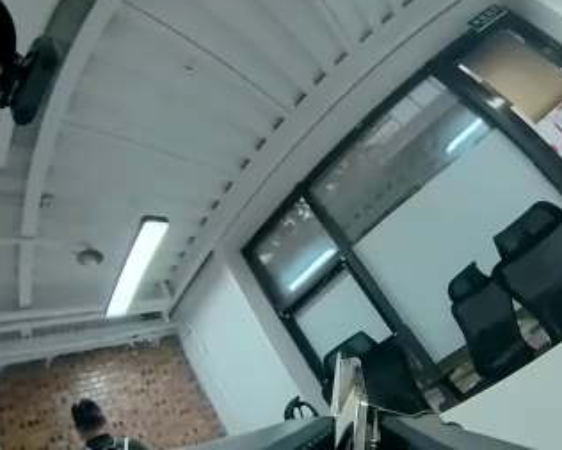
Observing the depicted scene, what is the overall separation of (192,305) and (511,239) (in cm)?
288.3

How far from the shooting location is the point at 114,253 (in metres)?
2.335

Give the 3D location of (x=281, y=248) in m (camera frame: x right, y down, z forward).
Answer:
(0.005, 0.215, 2.579)

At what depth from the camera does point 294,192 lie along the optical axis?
254.7 centimetres

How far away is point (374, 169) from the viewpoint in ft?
6.947

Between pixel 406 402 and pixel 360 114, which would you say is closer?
pixel 406 402

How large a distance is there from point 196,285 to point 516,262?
110.19 inches

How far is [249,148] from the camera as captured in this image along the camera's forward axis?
90.96 inches

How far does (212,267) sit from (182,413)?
1502 mm

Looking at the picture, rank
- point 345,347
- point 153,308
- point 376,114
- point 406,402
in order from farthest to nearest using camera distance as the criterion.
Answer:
1. point 153,308
2. point 376,114
3. point 345,347
4. point 406,402

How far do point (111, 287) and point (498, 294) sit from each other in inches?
127.99

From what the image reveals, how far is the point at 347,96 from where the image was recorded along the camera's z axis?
199.8 centimetres

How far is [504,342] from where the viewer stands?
3.259 ft

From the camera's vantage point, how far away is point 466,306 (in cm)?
128.4

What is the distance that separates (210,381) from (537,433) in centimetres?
293.3

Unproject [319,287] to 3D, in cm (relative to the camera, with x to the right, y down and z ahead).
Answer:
(31.3, 52.3, 222.3)

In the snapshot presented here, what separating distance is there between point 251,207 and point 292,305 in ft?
3.114

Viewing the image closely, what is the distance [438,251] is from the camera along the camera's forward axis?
1.681 meters

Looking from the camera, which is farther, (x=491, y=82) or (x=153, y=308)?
(x=153, y=308)

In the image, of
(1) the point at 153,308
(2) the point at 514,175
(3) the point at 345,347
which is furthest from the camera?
(1) the point at 153,308

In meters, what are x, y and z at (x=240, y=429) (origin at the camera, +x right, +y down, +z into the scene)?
(-0.509, 1.961, 2.224)

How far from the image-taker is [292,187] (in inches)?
99.83

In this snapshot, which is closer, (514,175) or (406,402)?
(406,402)
